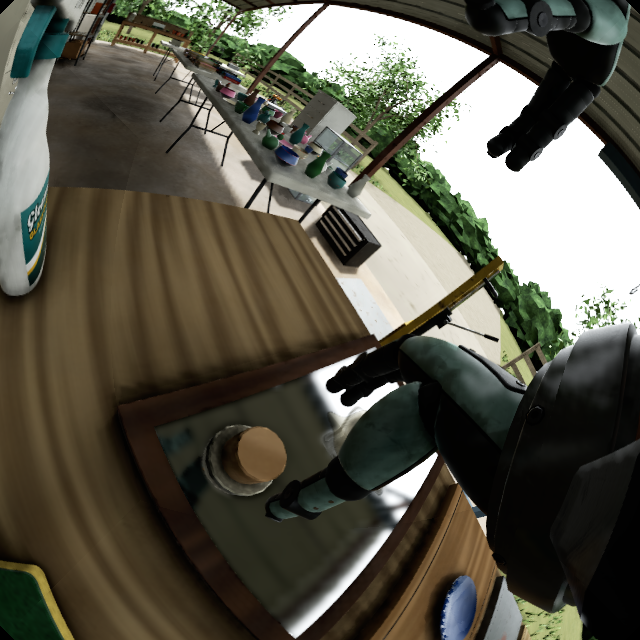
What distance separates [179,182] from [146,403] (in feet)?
6.791

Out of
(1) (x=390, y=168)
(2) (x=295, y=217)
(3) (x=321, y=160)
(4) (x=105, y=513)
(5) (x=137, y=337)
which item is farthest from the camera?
(1) (x=390, y=168)

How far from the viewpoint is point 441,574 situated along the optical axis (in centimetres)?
23.5

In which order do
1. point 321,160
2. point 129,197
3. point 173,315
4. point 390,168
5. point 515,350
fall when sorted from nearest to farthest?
point 173,315
point 129,197
point 321,160
point 515,350
point 390,168

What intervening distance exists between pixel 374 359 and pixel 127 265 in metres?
0.292

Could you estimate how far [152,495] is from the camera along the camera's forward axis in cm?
13.9

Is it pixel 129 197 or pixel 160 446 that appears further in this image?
pixel 129 197

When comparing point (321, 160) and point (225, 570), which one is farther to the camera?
point (321, 160)

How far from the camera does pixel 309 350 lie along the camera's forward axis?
1.246 feet

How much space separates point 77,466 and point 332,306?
1.455 ft

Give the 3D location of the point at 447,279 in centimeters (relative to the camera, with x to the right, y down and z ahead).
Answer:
(367.8, -116.8, 704.0)

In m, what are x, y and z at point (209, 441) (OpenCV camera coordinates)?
(-0.093, 0.103, 0.196)

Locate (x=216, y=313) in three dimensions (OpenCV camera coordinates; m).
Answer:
(-0.126, -0.008, 0.307)

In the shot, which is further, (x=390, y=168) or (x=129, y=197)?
(x=390, y=168)

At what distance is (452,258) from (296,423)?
15073 mm

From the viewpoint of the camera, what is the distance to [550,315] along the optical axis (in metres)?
16.005

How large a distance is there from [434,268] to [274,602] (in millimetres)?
7207

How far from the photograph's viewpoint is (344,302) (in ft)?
1.723

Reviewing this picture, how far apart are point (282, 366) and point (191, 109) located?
4359mm

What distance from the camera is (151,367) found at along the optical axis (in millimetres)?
217

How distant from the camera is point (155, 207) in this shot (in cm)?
32.8

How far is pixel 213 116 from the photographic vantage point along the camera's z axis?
3035mm

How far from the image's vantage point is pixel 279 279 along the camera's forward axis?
429mm
